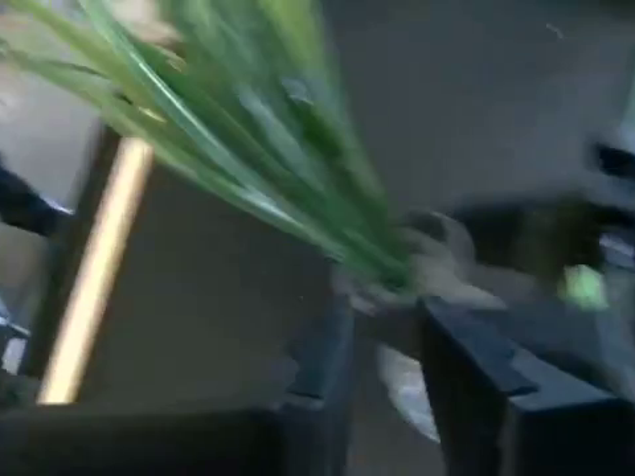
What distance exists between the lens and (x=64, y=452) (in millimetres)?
37

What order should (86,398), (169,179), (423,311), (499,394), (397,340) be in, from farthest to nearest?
(169,179)
(86,398)
(397,340)
(423,311)
(499,394)

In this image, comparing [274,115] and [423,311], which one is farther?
[274,115]

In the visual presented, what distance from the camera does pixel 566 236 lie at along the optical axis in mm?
155

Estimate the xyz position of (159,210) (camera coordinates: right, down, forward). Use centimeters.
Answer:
(-10.4, -1.8, 29.2)

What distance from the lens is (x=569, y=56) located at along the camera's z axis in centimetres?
31.8

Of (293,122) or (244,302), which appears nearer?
(293,122)

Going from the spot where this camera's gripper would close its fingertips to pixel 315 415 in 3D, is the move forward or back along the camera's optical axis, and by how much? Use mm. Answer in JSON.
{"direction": "back", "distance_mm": 59}

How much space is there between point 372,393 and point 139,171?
21.2 centimetres

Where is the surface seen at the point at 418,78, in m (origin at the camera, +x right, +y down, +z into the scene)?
(0.076, -0.119, 0.315)

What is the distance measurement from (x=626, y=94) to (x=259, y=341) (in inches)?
12.82

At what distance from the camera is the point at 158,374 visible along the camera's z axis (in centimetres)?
26.5

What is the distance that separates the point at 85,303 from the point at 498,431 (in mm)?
275

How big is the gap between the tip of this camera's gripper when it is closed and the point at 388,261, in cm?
4.2

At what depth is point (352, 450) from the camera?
0.250 metres

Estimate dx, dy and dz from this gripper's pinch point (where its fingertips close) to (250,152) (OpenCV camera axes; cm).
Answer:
(-4.3, -4.9, 4.7)

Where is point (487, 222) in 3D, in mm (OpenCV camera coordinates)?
(66, -6, 162)

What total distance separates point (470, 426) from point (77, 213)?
0.292m

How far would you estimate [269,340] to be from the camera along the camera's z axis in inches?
10.56

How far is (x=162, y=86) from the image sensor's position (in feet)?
0.508

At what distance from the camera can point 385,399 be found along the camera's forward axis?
25.6 centimetres

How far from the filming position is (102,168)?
30.2 cm

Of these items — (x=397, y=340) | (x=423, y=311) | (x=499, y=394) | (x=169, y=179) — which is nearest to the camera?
(x=499, y=394)

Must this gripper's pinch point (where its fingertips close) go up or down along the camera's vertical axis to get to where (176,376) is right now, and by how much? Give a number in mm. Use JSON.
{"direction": "down", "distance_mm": 64}

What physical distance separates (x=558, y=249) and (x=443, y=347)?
0.338ft

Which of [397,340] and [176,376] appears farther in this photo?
[176,376]

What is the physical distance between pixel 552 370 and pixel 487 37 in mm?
328
